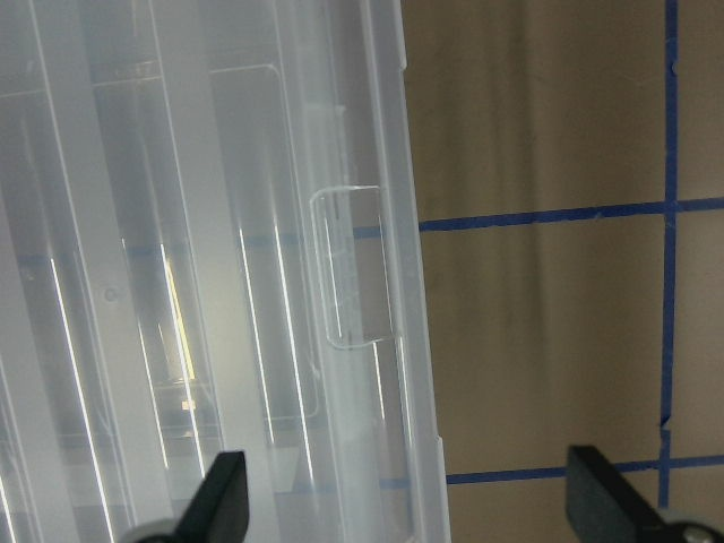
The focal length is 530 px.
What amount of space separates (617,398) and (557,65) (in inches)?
11.76

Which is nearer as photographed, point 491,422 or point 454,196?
point 454,196

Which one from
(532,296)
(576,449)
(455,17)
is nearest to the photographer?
(576,449)

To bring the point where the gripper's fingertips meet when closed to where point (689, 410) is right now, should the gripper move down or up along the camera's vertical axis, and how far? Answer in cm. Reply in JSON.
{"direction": "down", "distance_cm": 6.9}

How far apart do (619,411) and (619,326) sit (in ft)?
0.27

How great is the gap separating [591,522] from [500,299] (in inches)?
13.54

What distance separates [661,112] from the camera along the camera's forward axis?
43.5 cm

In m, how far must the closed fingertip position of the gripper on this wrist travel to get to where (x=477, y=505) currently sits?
0.39

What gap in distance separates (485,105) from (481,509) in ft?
1.22

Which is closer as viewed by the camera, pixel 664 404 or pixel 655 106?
pixel 655 106

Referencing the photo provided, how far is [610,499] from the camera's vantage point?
11.9cm

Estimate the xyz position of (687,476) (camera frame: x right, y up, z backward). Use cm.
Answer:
(30.4, -19.3, -49.3)

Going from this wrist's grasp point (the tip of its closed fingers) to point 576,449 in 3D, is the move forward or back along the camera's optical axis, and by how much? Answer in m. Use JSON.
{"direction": "back", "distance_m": 0.018}

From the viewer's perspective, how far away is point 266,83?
1.249 ft

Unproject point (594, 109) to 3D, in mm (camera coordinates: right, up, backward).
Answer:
(191, 135, -436)

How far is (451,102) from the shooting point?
1.432 ft

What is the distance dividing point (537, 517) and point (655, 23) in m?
0.45

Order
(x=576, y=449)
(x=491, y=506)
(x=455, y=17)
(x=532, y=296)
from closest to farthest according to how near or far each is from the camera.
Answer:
1. (x=576, y=449)
2. (x=455, y=17)
3. (x=532, y=296)
4. (x=491, y=506)

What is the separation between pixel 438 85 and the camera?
434mm

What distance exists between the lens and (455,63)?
43.1 centimetres

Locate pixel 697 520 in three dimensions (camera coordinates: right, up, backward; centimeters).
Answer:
(32.0, -23.9, -50.1)

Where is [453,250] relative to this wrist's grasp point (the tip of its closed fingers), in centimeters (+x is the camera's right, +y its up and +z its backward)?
(6.5, 7.6, -29.8)

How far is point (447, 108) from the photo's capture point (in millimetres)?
437

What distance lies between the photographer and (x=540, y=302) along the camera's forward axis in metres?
0.47

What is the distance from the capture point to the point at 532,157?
1.455ft

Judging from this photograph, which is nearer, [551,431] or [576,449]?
[576,449]

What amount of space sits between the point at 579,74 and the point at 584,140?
5.4 centimetres
